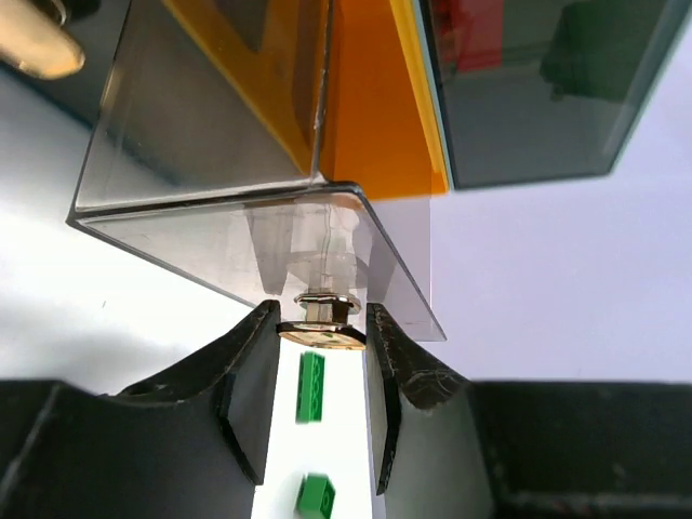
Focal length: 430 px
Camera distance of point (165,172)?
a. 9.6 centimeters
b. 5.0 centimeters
a
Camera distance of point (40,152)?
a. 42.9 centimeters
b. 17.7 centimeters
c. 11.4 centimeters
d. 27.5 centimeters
b
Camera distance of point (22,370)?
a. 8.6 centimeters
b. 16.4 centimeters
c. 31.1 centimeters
b
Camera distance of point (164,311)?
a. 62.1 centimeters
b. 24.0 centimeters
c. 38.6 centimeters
b
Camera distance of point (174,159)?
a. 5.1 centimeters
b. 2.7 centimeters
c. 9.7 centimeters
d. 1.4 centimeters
c
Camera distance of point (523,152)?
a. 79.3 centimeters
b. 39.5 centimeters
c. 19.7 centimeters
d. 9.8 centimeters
c
